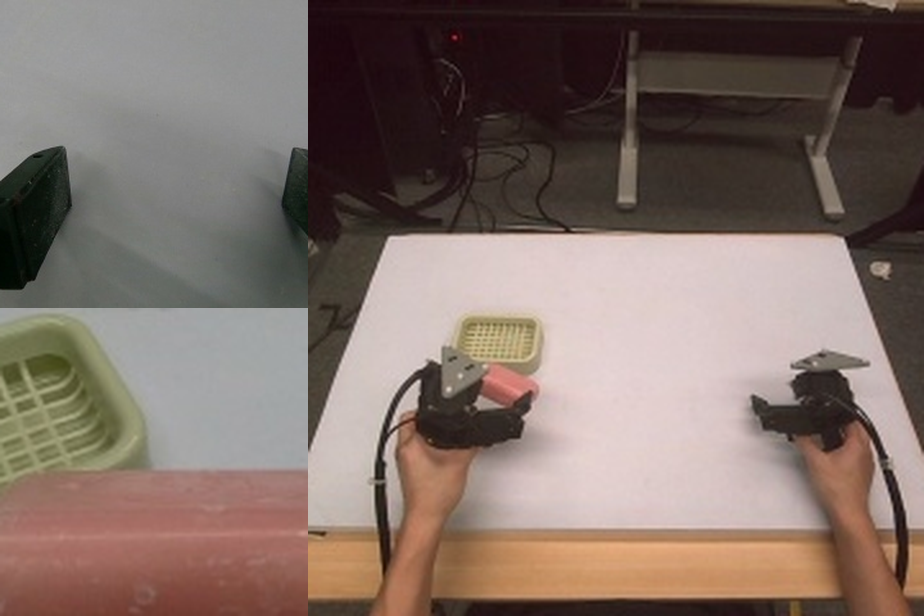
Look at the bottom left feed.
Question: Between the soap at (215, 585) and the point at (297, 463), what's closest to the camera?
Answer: The soap at (215, 585).

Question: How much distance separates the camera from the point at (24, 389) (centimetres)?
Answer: ~23.9 cm.

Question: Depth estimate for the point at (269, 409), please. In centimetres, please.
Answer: ~24.5 cm.

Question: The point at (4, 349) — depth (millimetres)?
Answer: ~232 mm.

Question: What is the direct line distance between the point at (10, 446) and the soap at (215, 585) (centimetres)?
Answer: ~15.6 cm.

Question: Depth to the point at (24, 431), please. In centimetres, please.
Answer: ~21.8 cm.

